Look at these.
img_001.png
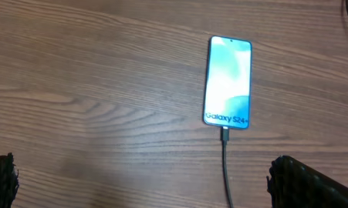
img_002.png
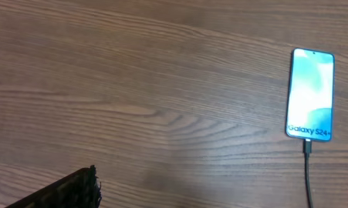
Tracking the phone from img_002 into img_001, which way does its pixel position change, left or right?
left
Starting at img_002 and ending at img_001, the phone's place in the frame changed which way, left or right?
left
